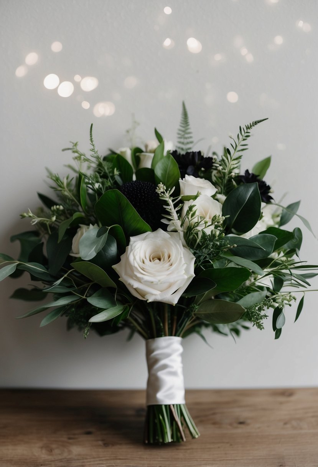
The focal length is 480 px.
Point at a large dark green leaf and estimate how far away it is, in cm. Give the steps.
Location: (120, 214)
Opposite edges: (99, 198), (144, 232)
Apparent size = √((144 − 99)² + (232 − 198)²) = 56 px
True size ≈ 7.3 cm
Distance = focal length × true size / apparent size = 480 × 7.3 / 56 = 62.6 cm
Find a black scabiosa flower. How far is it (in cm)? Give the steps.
Location: (145, 201)
Opposite edges: (130, 181), (164, 229)
Apparent size = √((164 − 130)² + (229 − 181)²) = 59 px
True size ≈ 7.9 cm
Distance = focal length × true size / apparent size = 480 × 7.9 / 59 = 64.3 cm
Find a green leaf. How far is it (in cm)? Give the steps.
Location: (51, 304)
Opposite edges: (15, 318), (78, 296)
Apparent size = √((78 − 15)² + (318 − 296)²) = 67 px
True size ≈ 8.6 cm
Distance = focal length × true size / apparent size = 480 × 8.6 / 67 = 61.6 cm
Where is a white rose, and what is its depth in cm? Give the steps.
Location: (157, 267)
Opposite edges: (120, 259), (194, 274)
Apparent size = √((194 − 120)² + (274 − 259)²) = 76 px
True size ≈ 9.3 cm
Distance = focal length × true size / apparent size = 480 × 9.3 / 76 = 58.7 cm
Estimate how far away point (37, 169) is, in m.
0.831
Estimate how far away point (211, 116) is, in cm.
84.2
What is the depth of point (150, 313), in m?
0.683
